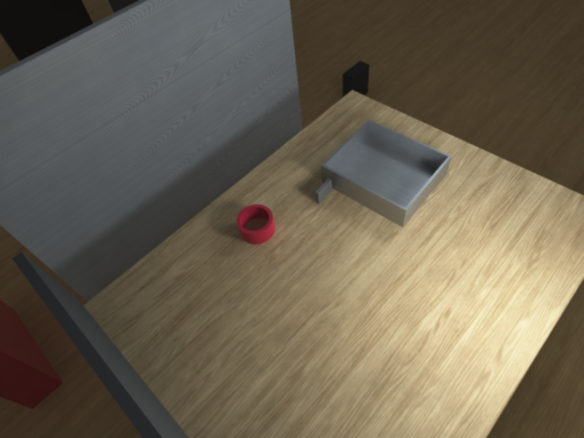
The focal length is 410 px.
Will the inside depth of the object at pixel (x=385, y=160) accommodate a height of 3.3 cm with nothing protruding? yes
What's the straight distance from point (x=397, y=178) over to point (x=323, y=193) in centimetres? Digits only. 21.4
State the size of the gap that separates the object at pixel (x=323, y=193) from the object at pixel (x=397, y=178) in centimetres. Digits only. 0.8
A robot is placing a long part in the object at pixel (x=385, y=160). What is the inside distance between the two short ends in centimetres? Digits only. 24.8
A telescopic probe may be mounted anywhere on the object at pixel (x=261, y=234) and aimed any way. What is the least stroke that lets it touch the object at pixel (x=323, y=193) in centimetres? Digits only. 12.8
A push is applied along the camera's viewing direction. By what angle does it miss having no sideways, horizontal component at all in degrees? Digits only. 37
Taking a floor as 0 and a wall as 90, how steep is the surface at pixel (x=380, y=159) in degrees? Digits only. 0
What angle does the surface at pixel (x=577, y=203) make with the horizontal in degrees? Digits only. 0
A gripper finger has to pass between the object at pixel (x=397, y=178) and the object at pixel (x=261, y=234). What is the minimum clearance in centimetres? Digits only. 18.5
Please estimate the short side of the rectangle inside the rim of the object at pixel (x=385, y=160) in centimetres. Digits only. 21.2
